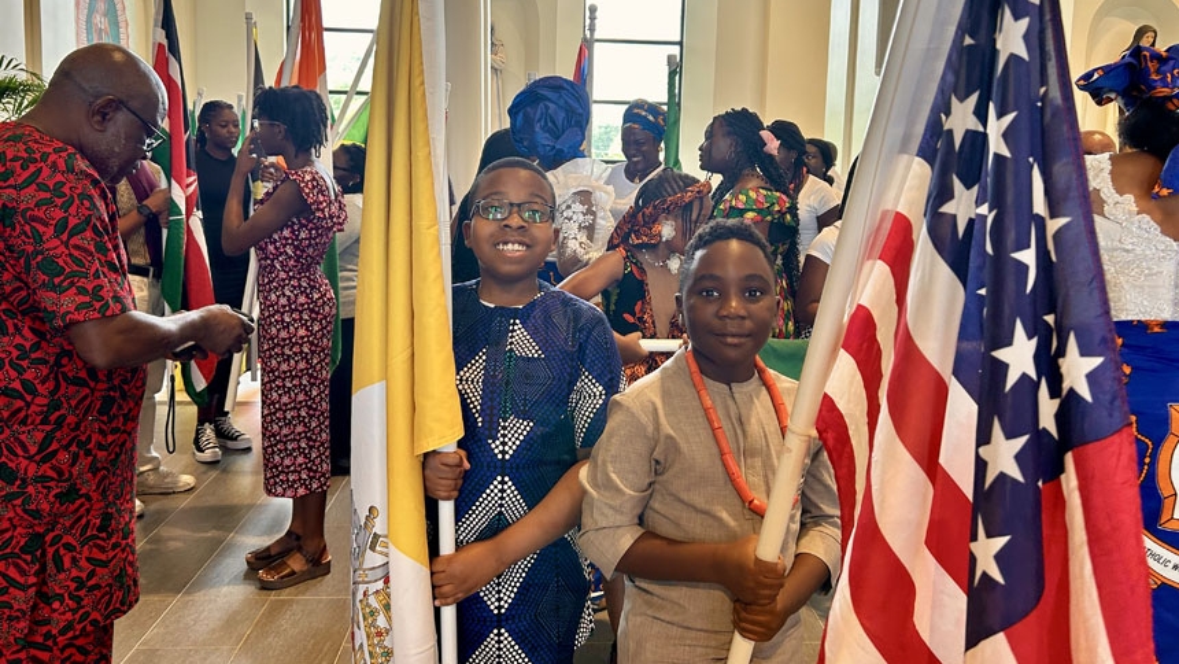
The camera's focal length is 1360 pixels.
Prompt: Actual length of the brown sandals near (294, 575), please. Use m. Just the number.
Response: 0.25

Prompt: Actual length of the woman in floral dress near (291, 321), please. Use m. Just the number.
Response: 1.55

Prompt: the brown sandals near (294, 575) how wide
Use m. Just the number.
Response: 0.10

